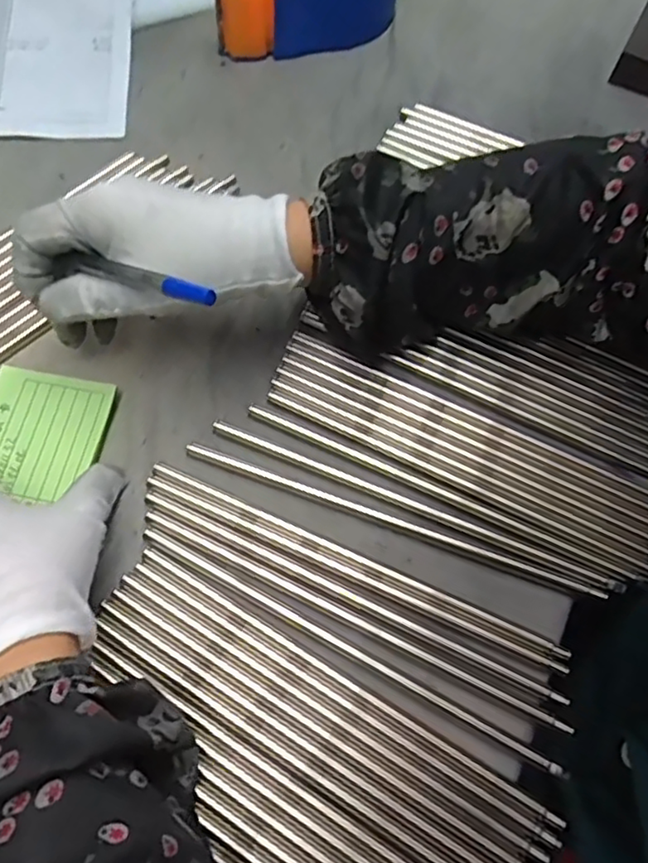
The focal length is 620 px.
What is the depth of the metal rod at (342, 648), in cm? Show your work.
Edge pixels: (150, 557), (559, 768)
True size ≈ 22.0 cm
Size in pixels = √((559 − 150)² + (768 − 557)²) = 460 px
Distance = focal length × true size / size in pixels = 620 × 22.0 / 460 = 29.7 cm
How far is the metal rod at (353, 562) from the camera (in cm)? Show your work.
Edge pixels: (148, 483), (566, 667)
True size ≈ 23.0 cm
Size in pixels = √((566 − 148)² + (667 − 483)²) = 457 px
Distance = focal length × true size / size in pixels = 620 × 23.0 / 457 = 31.2 cm
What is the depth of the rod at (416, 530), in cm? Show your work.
Edge pixels: (188, 449), (589, 592)
True size ≈ 22.2 cm
Size in pixels = √((589 − 188)² + (592 − 449)²) = 426 px
Distance = focal length × true size / size in pixels = 620 × 22.2 / 426 = 32.3 cm
